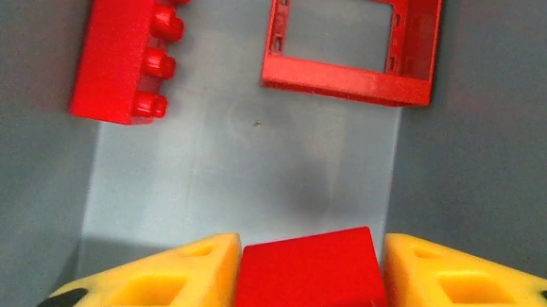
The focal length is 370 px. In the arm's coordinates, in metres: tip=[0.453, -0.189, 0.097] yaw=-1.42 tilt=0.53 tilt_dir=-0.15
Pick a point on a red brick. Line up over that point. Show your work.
Red brick: pixel (307, 284)
Spot straight below the gripper: (312, 254)
Offset right in the picture ≈ -0.004 m
Offset up in the picture ≈ 0.000 m
Picture right, in the arm's axes = (cos(yaw), sin(yaw)) = (cos(-1.42), sin(-1.42)) = (0.150, -0.989)
Picture up, in the arm's axes = (-sin(yaw), cos(yaw)) = (0.989, 0.150)
Move = offset right × picture right + offset up × picture up = -0.004 × (0.150, -0.989) + 0.000 × (0.989, 0.150) = (-0.001, 0.004) m
Goal = tip + move = (0.453, -0.189) + (-0.001, 0.004) = (0.452, -0.185) m
Length of the move = √((-0.001)² + 0.004²) = 0.004 m
Lined up already (within 0.02 m)? 0.004 < 0.02, so yes
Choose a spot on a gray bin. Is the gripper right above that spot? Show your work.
Gray bin: pixel (510, 76)
Spot straight below the gripper: (312, 254)
Offset right in the picture ≈ 0.057 m
Offset up in the picture ≈ 0.046 m
Picture right, in the arm's axes = (cos(yaw), sin(yaw)) = (cos(-1.42), sin(-1.42)) = (0.150, -0.989)
Picture up, in the arm's axes = (-sin(yaw), cos(yaw)) = (0.989, 0.150)
Move = offset right × picture right + offset up × picture up = 0.057 × (0.150, -0.989) + 0.046 × (0.989, 0.150) = (0.054, -0.049) m
Goal = tip + move = (0.453, -0.189) + (0.054, -0.049) = (0.507, -0.238) m
Length of the move = √(0.054² + (-0.049)²) = 0.073 m
Lined up (within 0.02 m)? 0.073 ≥ 0.02, so no
